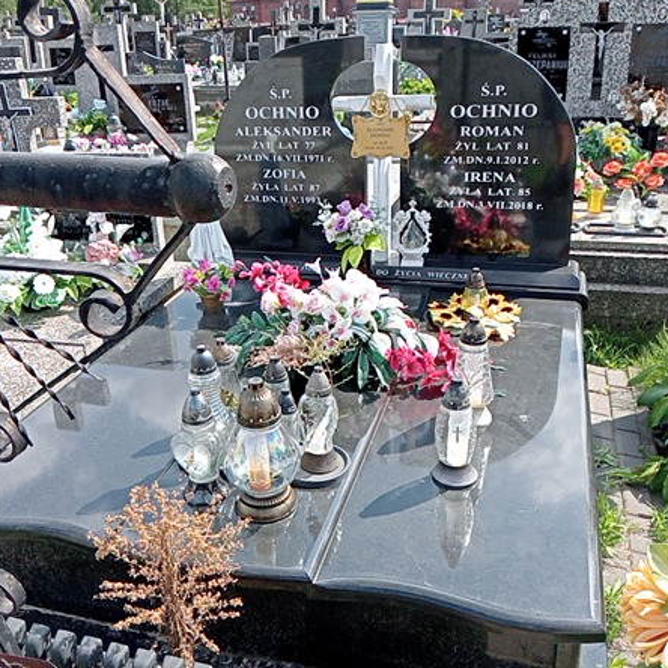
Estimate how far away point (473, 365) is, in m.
2.17
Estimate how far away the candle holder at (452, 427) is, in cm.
198.4
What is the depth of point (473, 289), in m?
2.91
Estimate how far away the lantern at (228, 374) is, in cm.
225.6
